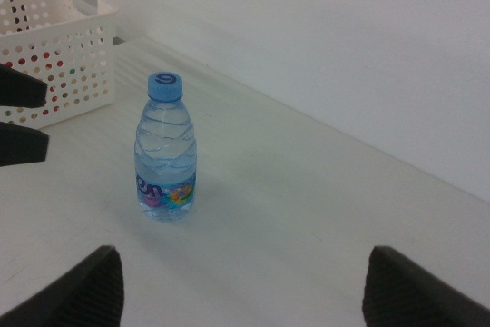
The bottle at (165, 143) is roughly 0.061m across.
